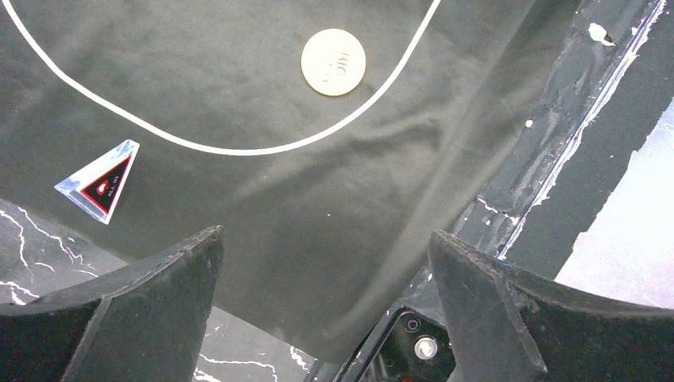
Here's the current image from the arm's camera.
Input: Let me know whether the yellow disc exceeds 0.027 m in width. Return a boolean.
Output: True
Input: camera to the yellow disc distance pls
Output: About 0.271 m.
